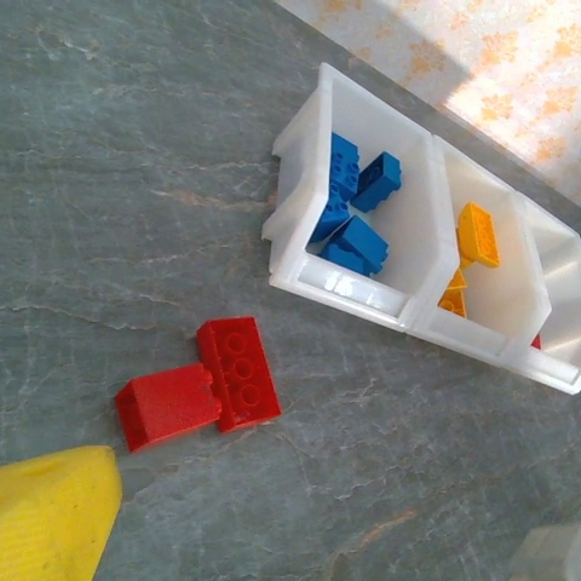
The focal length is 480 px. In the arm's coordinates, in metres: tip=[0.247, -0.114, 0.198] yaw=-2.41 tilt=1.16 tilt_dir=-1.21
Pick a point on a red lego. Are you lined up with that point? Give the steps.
Red lego: pixel (167, 404)
Where the gripper would land if lowered straight down: (98, 540)
Error right in the image ≈ 0.009 m
Error up in the image ≈ 0.058 m
Image right, in the arm's axes = (cos(yaw), sin(yaw)) = (cos(-2.41), sin(-2.41)) = (-0.744, -0.668)
Image up, in the arm's axes = (-sin(yaw), cos(yaw)) = (0.668, -0.744)
Move = error right · image right + error up · image up = 0.009 · (-0.744, -0.668) + 0.058 · (0.668, -0.744) = (0.032, -0.049) m
Target = tip + move = (0.247, -0.114) + (0.032, -0.049) = (0.279, -0.163) m
Distance to move = √(0.032² + (-0.049)²) = 0.059 m
Lined up (within 0.02 m)? 0.059 ≥ 0.02, so no
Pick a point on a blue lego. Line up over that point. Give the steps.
Blue lego: pixel (333, 217)
Where the gripper would land if lowered straight down: (98, 540)
Error right in the image ≈ 0.099 m
Error up in the image ≈ 0.219 m
Image right, in the arm's axes = (cos(yaw), sin(yaw)) = (cos(-2.41), sin(-2.41)) = (-0.744, -0.668)
Image up, in the arm's axes = (-sin(yaw), cos(yaw)) = (0.668, -0.744)
Move = error right · image right + error up · image up = 0.099 · (-0.744, -0.668) + 0.219 · (0.668, -0.744) = (0.073, -0.229) m
Target = tip + move = (0.247, -0.114) + (0.073, -0.229) = (0.320, -0.343) m
Distance to move = √(0.073² + (-0.229)²) = 0.240 m
Already lined up (within 0.02 m)? 0.240 ≥ 0.02, so no
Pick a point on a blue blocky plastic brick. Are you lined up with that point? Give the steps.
Blue blocky plastic brick: pixel (381, 176)
Where the gripper would land if lowered straight down: (98, 540)
Error right in the image ≈ 0.143 m
Error up in the image ≈ 0.282 m
Image right, in the arm's axes = (cos(yaw), sin(yaw)) = (cos(-2.41), sin(-2.41)) = (-0.744, -0.668)
Image up, in the arm's axes = (-sin(yaw), cos(yaw)) = (0.668, -0.744)
Move = error right · image right + error up · image up = 0.143 · (-0.744, -0.668) + 0.282 · (0.668, -0.744) = (0.082, -0.305) m
Target = tip + move = (0.247, -0.114) + (0.082, -0.305) = (0.329, -0.419) m
Distance to move = √(0.082² + (-0.305)²) = 0.316 m
Lined up (within 0.02 m)? 0.316 ≥ 0.02, so no
